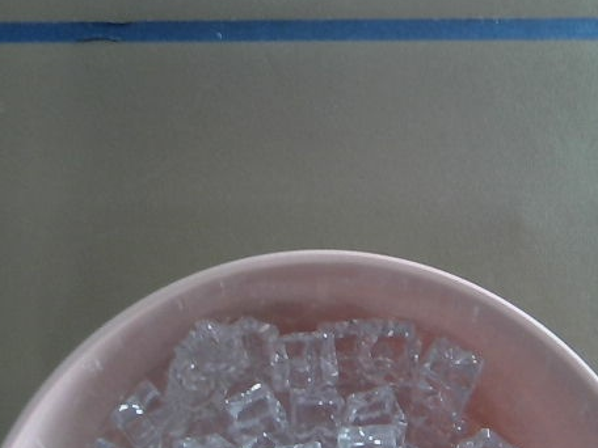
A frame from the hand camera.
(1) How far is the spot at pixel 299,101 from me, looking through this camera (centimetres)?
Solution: 28.3 cm
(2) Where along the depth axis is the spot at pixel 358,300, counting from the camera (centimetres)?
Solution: 20.5 cm
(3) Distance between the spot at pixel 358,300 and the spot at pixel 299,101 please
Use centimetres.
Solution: 11.6 cm
